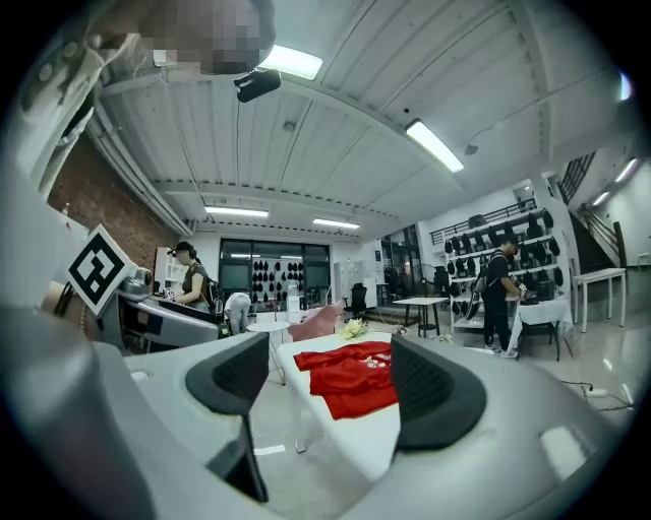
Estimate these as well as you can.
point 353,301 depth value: 4.42 m
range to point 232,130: 1.33 m
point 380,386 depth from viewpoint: 0.35 m
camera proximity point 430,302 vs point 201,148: Point 201,148
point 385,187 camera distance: 2.74 m
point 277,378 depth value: 1.58 m
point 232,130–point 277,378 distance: 3.05 m
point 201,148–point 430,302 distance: 4.02 m
